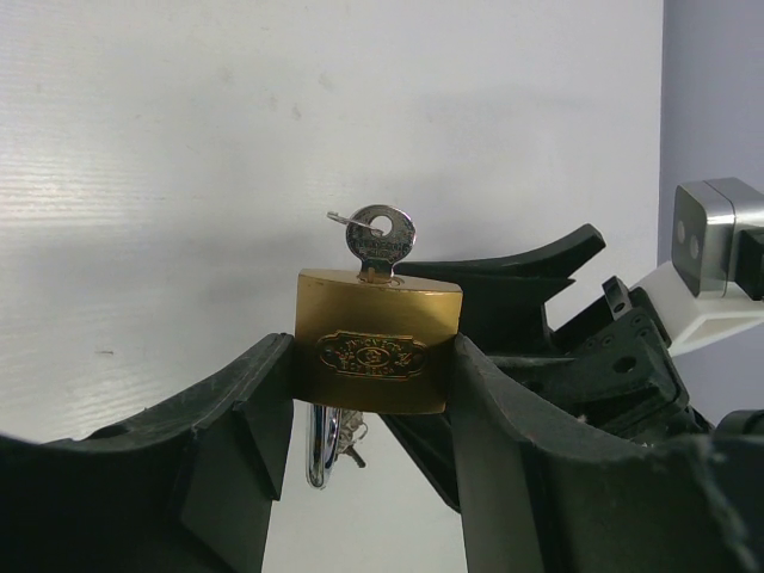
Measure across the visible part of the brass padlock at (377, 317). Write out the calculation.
Actual size ≈ 5.8 cm
Endpoints: (369, 410), (387, 207)
Apparent size = sqrt((387 - 369)^2 + (410 - 207)^2) = 204 px
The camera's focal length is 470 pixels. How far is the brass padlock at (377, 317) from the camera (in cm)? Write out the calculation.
Depth = focal length * actual size / apparent size = 470 * 5.8 / 204 = 13.4 cm
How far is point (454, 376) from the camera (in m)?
0.135
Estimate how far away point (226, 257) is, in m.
0.281
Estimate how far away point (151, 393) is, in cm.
26.4
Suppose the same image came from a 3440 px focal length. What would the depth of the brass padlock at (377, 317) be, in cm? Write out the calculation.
Depth = focal length * actual size / apparent size = 3440 * 5.8 / 204 = 97.8 cm
